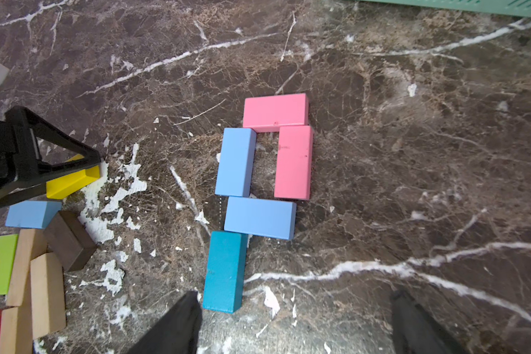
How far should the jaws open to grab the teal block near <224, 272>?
33 mm
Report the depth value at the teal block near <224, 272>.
205 mm
